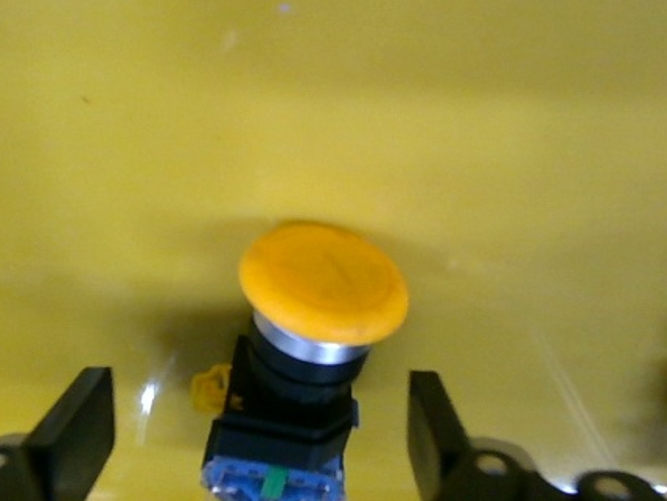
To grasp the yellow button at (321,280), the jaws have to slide right.
